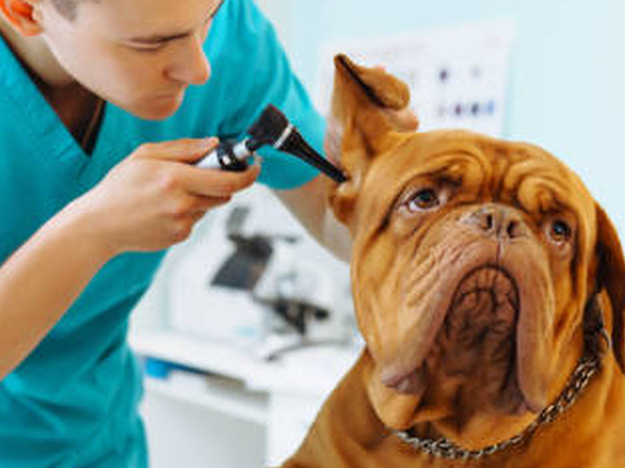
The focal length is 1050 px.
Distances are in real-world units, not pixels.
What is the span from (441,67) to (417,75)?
0.37ft

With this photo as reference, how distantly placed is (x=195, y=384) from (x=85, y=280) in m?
2.21

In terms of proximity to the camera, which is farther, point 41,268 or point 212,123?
point 212,123

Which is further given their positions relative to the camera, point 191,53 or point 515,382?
point 191,53

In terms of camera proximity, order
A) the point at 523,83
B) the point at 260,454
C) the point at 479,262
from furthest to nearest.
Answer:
the point at 260,454
the point at 523,83
the point at 479,262

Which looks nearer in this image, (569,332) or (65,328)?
(569,332)

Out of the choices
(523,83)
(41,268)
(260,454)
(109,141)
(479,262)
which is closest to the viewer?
(479,262)

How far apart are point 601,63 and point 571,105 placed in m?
0.13

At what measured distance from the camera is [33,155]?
3.88ft

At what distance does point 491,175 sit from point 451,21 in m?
2.33

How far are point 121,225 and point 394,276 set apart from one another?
27cm

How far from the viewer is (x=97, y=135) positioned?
48.0 inches

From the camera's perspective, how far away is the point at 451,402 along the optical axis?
851 mm

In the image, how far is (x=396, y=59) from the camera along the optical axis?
3248 millimetres

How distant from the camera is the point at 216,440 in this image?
11.3 feet

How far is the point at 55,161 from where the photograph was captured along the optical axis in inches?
47.0

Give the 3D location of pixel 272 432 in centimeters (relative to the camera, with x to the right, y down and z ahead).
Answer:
(-11, 52, 273)

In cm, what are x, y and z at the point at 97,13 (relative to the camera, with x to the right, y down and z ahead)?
(-19, -20, 96)

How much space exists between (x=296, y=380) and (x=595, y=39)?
114cm

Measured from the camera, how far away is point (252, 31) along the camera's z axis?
4.32 ft

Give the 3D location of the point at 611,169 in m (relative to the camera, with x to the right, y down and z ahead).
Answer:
(0.74, -0.16, 2.60)

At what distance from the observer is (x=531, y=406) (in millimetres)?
790

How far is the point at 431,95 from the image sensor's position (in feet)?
10.2
